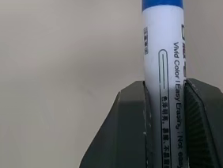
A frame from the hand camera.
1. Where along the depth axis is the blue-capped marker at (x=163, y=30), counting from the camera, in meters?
0.091 m
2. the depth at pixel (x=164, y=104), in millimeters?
88 mm
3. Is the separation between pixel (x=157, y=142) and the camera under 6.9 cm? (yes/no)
no
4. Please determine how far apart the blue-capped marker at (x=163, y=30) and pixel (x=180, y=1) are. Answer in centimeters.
1.1 cm
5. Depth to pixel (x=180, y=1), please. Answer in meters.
0.093 m
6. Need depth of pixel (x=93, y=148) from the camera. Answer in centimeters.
7.1 cm
